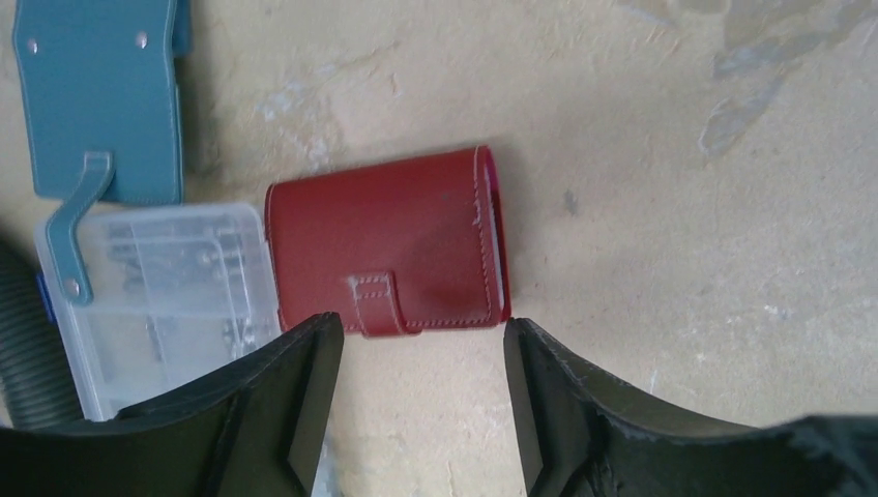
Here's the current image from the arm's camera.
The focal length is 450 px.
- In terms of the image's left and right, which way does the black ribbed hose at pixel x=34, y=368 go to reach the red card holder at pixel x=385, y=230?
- Right.
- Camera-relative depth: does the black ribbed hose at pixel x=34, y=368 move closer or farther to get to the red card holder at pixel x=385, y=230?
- Closer.
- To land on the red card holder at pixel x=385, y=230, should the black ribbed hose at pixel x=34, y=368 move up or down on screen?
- Up.
